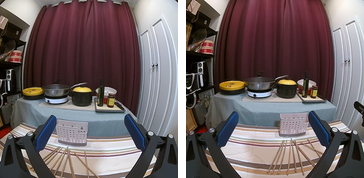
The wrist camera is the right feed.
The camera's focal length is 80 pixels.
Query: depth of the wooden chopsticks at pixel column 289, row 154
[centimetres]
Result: About 34.1 centimetres from the camera.
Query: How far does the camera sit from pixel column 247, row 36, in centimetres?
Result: It's about 99.3 centimetres away.
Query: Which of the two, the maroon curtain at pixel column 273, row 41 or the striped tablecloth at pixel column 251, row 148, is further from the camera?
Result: My answer is the maroon curtain.
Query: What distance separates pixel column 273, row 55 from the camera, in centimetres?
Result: 114.2 centimetres, roughly.
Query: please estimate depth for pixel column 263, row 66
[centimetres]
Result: Roughly 115.8 centimetres from the viewpoint.
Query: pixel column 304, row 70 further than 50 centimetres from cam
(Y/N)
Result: Y
